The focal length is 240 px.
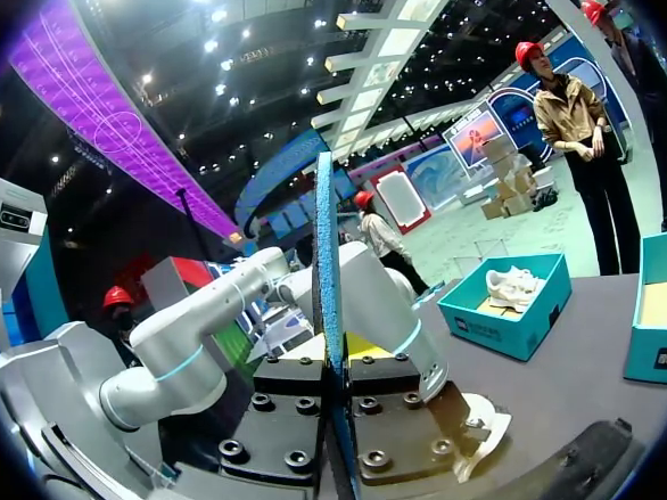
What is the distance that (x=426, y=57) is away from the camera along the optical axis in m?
5.740

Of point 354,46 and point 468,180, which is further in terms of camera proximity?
point 468,180

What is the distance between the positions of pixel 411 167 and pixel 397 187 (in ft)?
2.741

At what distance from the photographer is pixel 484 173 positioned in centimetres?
601.8

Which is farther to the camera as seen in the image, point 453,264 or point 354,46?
point 354,46

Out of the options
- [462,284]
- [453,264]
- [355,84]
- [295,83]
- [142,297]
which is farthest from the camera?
[355,84]

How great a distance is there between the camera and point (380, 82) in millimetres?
6490

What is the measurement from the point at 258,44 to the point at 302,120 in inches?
131.28

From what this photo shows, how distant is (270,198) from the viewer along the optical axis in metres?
7.715

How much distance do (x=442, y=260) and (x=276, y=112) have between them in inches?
242.73

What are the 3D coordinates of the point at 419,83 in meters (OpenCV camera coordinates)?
(3.202, -6.210, 7.047)

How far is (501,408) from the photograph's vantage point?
13.76 inches

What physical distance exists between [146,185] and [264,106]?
436.4 centimetres

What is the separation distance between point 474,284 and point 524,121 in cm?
660.9

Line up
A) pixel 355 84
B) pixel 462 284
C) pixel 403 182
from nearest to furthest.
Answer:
pixel 462 284 < pixel 355 84 < pixel 403 182

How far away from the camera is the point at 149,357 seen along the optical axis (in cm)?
28.0

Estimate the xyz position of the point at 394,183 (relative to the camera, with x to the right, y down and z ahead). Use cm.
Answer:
(203.6, -221.2, 770.4)

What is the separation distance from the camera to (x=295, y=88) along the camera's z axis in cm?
578.4

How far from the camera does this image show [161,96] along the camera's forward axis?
3.695 metres

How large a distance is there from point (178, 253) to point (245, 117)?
14.666 feet

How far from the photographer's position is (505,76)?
193.22 inches

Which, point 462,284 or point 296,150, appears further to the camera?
point 296,150

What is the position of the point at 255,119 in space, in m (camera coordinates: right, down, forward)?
(-2.337, -3.888, 6.171)
